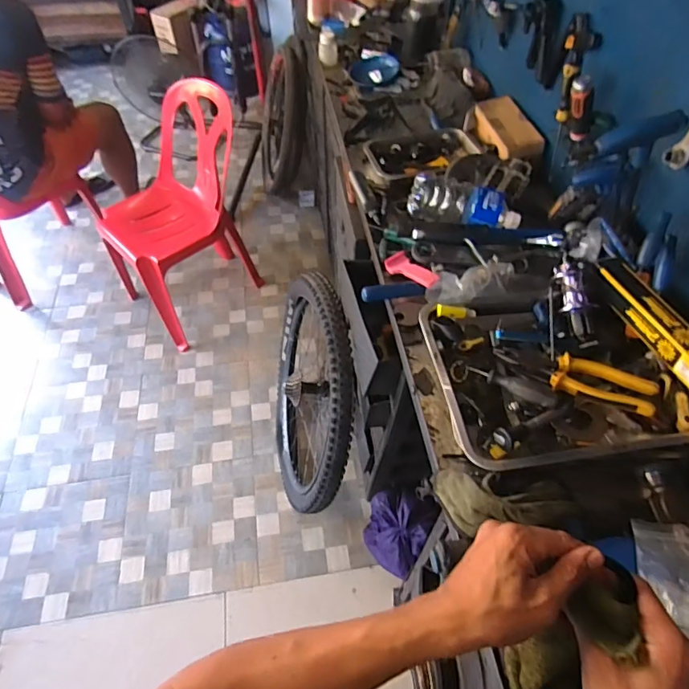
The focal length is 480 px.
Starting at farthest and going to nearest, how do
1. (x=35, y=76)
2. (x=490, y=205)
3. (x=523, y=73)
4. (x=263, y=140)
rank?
1. (x=263, y=140)
2. (x=35, y=76)
3. (x=523, y=73)
4. (x=490, y=205)

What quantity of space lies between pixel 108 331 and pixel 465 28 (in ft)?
5.380

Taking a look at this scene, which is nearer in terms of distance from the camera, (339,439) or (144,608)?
(339,439)

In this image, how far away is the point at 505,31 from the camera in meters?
1.116

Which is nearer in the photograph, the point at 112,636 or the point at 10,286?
the point at 112,636

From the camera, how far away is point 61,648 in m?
1.275

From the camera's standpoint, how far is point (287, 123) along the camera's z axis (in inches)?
79.50

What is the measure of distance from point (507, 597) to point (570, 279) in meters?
0.552

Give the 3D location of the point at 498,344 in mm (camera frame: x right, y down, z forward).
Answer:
(230, -1, 719)

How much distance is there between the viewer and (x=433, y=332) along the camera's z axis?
731 millimetres

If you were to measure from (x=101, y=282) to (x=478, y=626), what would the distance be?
2.167 metres

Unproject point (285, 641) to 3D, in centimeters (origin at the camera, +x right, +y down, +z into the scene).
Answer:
(-4.6, 22.9, 37.0)

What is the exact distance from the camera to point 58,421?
167.7 centimetres

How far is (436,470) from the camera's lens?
0.675 metres

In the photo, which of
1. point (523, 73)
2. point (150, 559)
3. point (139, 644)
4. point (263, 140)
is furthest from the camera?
point (263, 140)

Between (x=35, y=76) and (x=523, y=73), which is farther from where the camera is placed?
(x=35, y=76)

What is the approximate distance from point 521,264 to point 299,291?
2.414ft

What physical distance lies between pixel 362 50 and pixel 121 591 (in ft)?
5.647

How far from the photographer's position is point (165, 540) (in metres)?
1.446

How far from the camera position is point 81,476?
1.582 meters

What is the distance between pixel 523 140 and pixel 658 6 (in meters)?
0.345

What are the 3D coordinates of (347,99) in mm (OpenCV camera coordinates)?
(8, -667, 1310)

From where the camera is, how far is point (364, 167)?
3.795 ft
